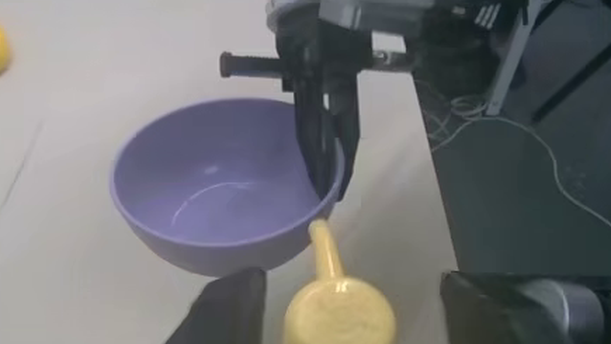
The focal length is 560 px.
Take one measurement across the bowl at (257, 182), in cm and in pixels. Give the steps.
Real size ≈ 12.4 cm
Edge pixels: (115, 202), (342, 171)
Size in pixels = sqrt((342 - 115)^2 + (202 - 171)^2) = 229 px
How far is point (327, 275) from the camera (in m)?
0.13
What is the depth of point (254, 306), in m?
0.08
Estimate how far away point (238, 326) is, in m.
0.07
